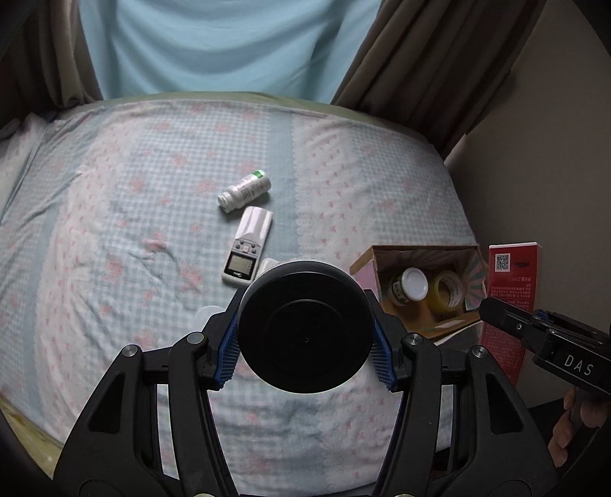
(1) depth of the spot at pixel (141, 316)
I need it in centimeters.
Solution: 31.5 cm
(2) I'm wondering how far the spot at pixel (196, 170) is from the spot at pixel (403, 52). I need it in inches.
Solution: 29.1 in
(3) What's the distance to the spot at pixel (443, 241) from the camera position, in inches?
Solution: 22.3 in
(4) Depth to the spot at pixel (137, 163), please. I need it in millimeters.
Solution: 445 mm
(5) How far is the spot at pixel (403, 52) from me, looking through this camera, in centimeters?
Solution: 56.2 cm
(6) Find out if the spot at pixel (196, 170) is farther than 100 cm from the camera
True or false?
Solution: false
